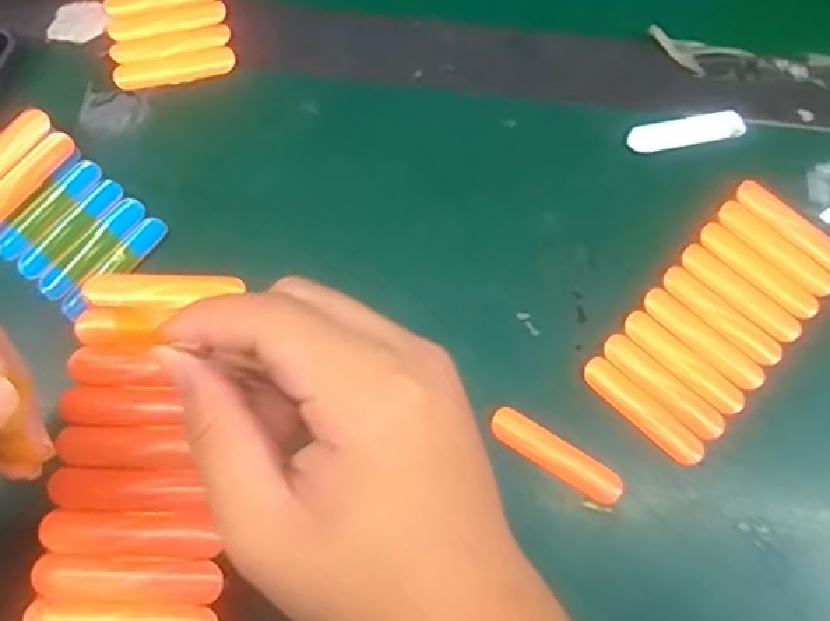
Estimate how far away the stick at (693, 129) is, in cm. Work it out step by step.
Edge pixels: (625, 142), (744, 122)
Real size ≈ 6.2 cm
Size in pixels = √((744 - 625)² + (142 - 122)²) = 121 px
Focal length ≈ 810 px
Distance = focal length × real size / size in pixels = 810 × 6.2 / 121 = 41.5 cm
